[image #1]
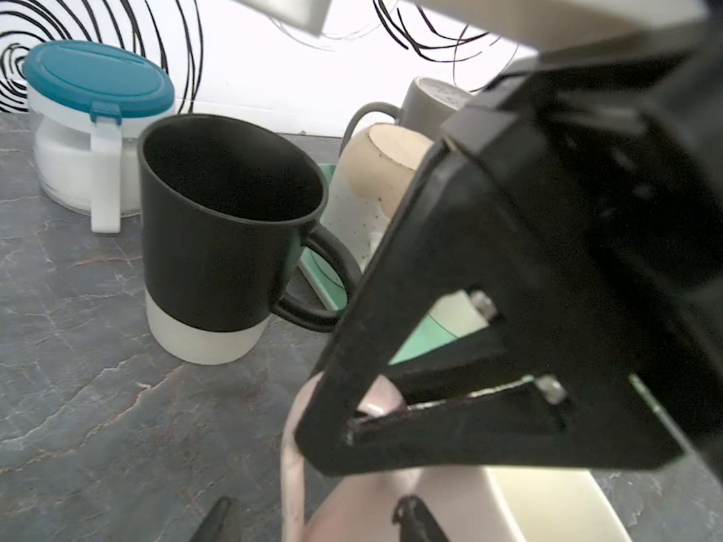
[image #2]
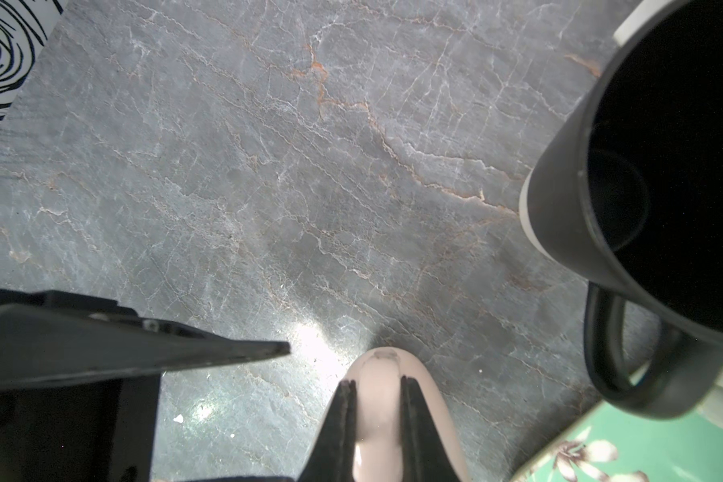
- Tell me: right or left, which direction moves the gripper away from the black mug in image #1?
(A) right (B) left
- A
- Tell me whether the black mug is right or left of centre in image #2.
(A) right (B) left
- A
